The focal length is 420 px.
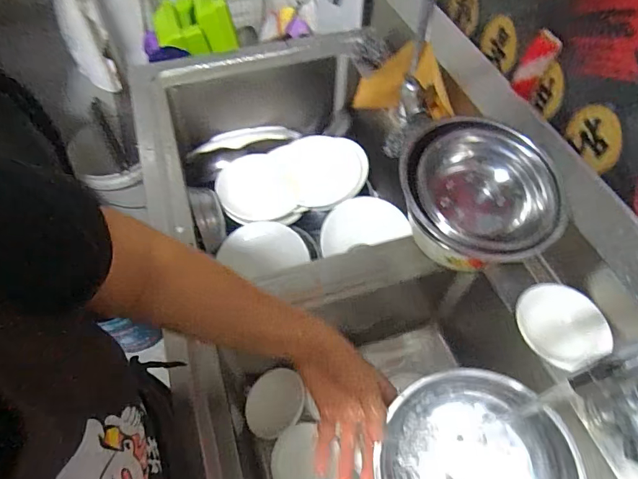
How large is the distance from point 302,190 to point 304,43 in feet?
1.123

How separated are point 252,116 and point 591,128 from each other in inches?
27.13

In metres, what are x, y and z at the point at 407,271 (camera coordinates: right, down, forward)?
(0.131, 0.048, 0.631)

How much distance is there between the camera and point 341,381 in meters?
0.420

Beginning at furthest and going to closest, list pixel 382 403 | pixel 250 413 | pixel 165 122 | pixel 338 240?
1. pixel 338 240
2. pixel 165 122
3. pixel 250 413
4. pixel 382 403

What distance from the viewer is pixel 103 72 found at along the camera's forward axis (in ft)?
3.906

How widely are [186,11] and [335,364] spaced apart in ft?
3.129

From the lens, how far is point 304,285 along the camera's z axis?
0.607 meters

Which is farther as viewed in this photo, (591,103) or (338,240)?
(338,240)

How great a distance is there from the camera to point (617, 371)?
11.47 inches

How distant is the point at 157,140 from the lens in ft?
2.497

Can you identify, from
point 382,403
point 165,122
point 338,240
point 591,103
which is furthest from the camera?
point 338,240

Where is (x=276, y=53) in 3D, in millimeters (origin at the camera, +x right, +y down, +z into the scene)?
(-95, -408, 926)

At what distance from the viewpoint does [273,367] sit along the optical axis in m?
0.735

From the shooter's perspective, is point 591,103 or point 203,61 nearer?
point 591,103

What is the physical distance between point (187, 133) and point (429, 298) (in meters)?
0.649

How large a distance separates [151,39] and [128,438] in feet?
3.138

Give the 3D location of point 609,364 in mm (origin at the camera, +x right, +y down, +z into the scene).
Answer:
(200, 86, 294)

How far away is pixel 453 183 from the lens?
61.2cm

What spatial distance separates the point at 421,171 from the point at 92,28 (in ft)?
3.387

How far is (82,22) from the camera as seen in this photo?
43.67 inches

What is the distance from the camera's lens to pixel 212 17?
36.98 inches

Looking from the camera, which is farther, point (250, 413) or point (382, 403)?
point (250, 413)
